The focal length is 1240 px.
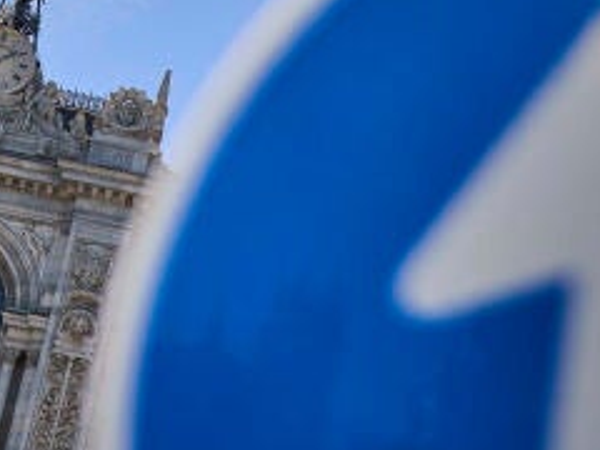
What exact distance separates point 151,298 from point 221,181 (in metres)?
0.16

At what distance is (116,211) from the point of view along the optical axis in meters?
28.2

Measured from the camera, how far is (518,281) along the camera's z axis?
4.49 ft

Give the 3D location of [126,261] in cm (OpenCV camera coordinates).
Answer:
(-22, 5, 155)

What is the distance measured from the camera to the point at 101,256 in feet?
91.3

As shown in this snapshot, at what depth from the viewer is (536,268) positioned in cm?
137

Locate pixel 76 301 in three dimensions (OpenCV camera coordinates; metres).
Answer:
(-4.98, 1.69, 27.42)

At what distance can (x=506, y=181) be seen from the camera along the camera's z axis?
1423 millimetres

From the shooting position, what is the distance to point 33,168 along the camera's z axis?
28.1m

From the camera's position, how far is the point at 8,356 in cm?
2715

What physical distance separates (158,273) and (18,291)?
26.8m

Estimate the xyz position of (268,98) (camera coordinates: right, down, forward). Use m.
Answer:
(-0.04, -0.15, 1.52)

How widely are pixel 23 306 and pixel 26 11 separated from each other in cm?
1095

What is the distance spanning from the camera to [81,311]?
27.3 metres

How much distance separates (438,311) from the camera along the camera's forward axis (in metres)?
1.37

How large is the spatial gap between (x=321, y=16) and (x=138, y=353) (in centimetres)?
47
